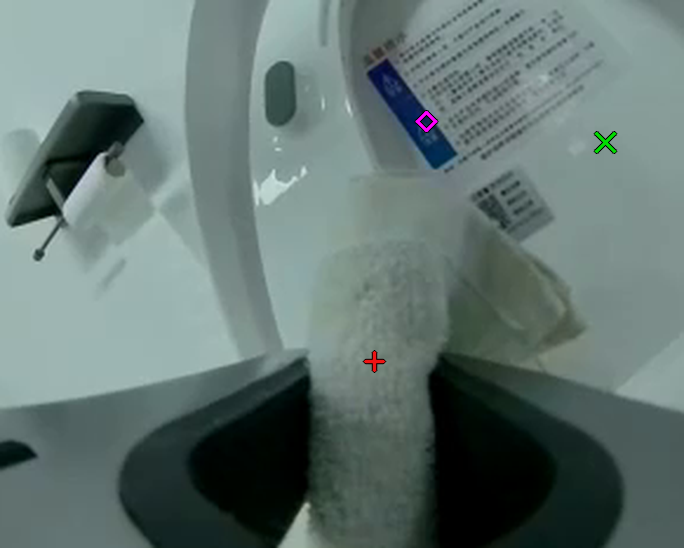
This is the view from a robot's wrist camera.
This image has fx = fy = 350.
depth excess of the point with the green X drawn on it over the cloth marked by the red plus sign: 7 cm.
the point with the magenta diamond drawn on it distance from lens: 20 cm.
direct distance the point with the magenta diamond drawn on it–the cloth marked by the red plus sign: 16 cm.
